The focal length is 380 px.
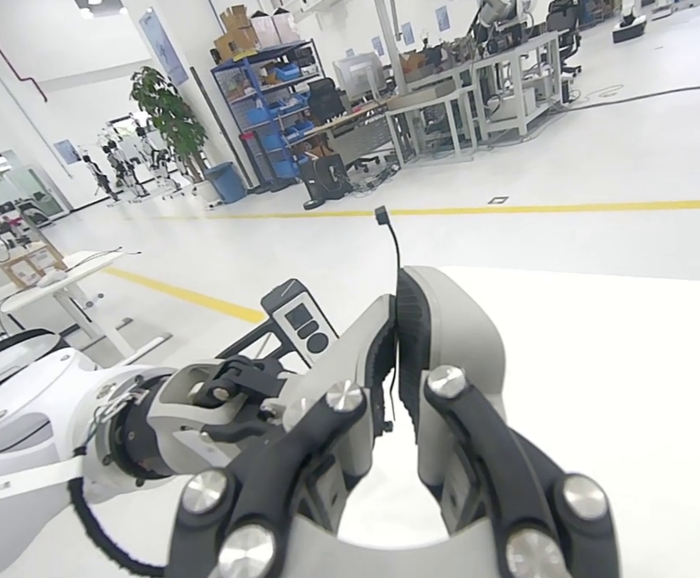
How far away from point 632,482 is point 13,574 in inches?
76.21

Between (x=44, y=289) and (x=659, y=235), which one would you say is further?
(x=44, y=289)

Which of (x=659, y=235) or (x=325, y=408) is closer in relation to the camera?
(x=325, y=408)

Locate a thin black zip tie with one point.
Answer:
[394, 247]

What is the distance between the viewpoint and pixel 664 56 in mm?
3965

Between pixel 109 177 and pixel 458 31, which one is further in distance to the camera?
pixel 109 177

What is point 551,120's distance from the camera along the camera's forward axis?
389.0 centimetres

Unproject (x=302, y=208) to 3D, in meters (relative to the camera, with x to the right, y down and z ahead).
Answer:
(-0.476, -0.887, 4.253)

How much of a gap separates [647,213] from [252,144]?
4836mm

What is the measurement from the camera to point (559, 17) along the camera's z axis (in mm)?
4069

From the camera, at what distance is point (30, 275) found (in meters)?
2.372

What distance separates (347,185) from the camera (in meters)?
4.142

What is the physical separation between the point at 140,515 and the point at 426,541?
1.473 meters

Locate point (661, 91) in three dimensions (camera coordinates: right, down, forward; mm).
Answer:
(3001, -1893, 3290)

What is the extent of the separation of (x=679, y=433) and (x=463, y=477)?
0.388m

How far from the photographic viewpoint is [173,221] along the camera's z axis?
5.646 meters

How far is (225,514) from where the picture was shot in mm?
69

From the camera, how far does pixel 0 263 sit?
7.573ft
